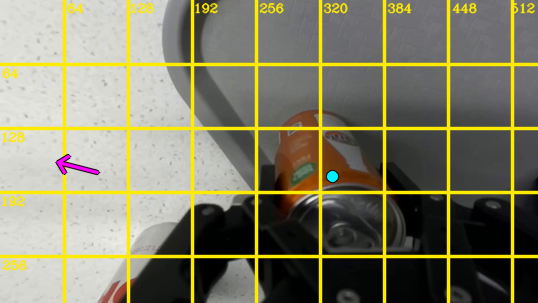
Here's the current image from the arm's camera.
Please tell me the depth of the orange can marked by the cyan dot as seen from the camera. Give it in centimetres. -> 12.9
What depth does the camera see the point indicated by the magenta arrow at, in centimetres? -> 23.6
